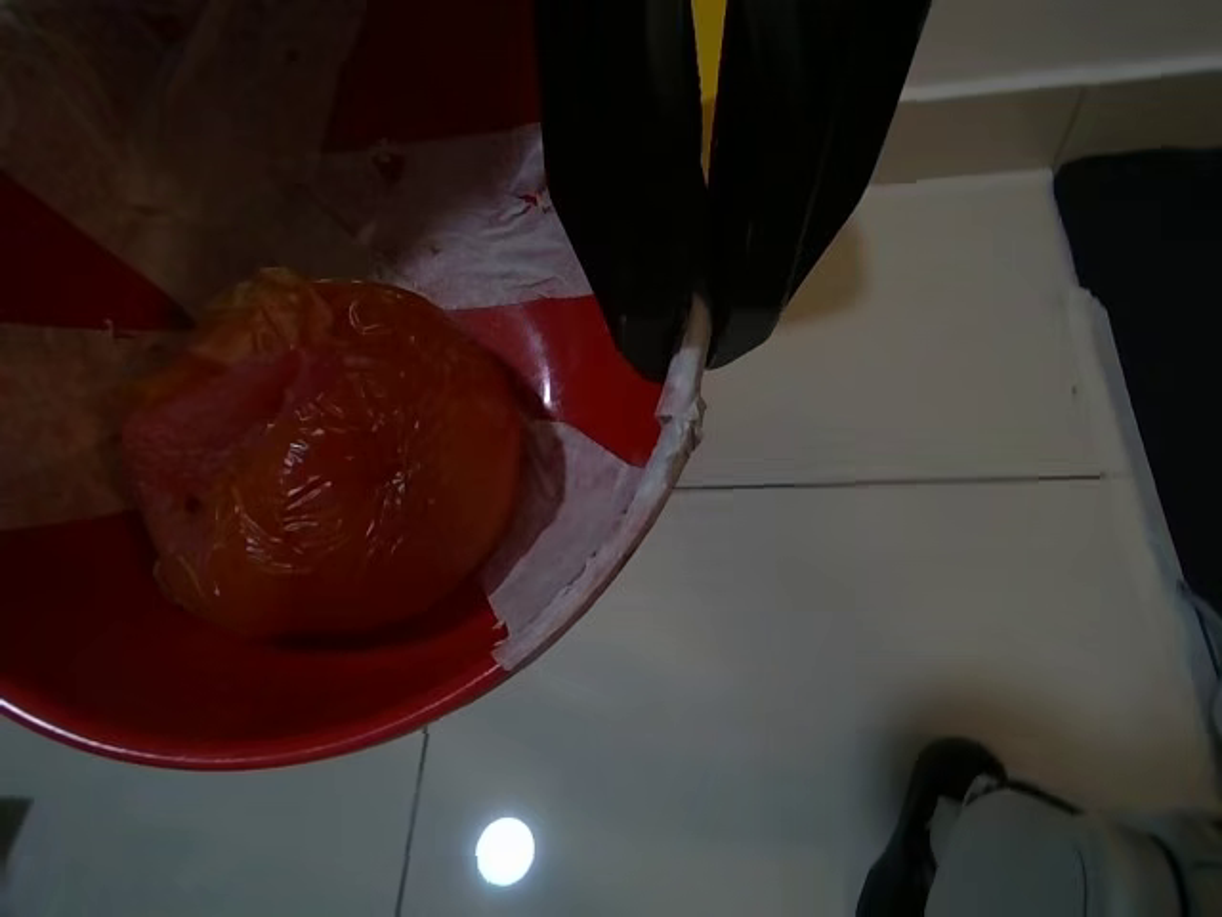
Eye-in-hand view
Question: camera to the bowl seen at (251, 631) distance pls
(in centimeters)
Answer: 12.6 cm

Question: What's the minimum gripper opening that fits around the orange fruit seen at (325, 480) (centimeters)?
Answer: 7.0 cm

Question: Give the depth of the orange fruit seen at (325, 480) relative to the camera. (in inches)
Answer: 4.7 in

